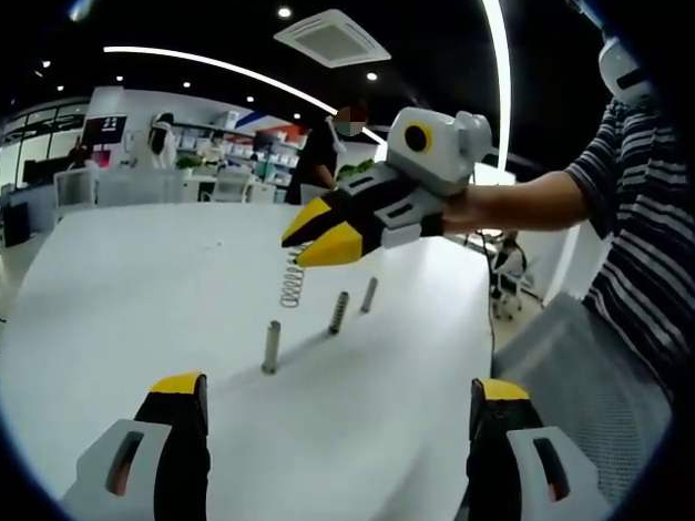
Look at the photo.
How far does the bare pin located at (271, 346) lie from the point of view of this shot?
19.5 centimeters.
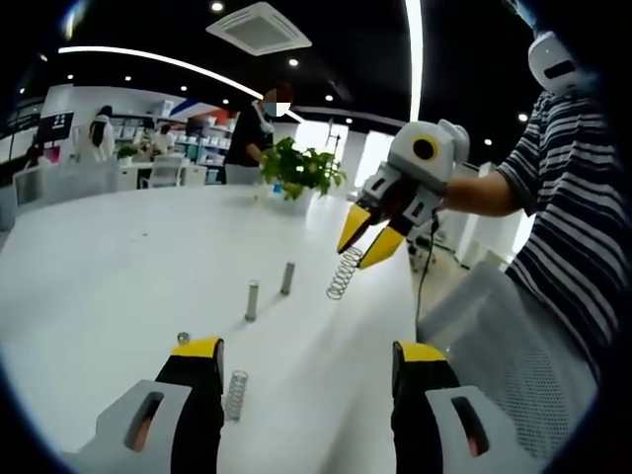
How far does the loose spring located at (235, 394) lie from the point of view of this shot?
14.9 centimeters.
